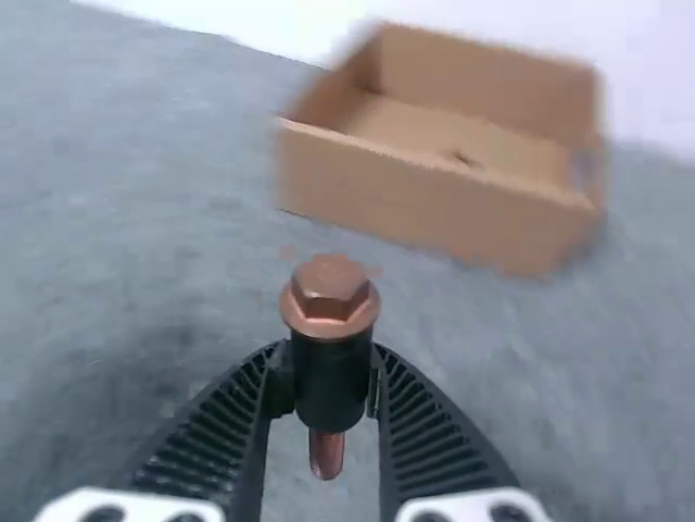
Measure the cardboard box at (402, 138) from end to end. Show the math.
Actual size ~ 19.9 cm
Opposite edges: (287, 114), (604, 180)
Apparent size = sqrt((604 - 287)**2 + (180 - 114)**2) = 324 px
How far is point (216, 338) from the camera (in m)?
0.259
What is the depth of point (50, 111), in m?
0.375
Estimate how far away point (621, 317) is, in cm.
29.2
